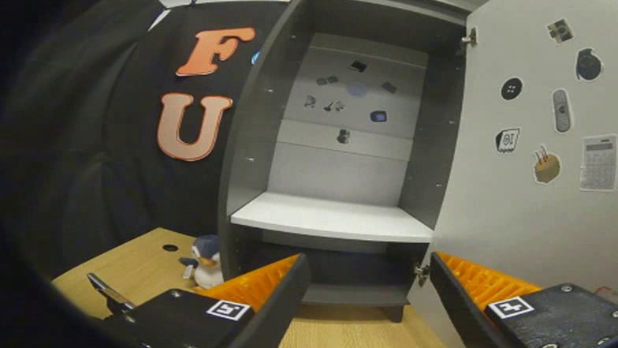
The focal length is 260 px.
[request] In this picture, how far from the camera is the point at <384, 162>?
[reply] 28.2 inches
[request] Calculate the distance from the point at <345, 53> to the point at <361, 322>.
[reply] 33.9 inches
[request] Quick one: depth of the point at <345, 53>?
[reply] 26.7 inches
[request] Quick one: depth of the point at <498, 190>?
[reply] 9.9 inches
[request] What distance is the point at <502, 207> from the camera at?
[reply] 9.4 inches
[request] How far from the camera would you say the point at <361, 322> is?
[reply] 20.8 inches
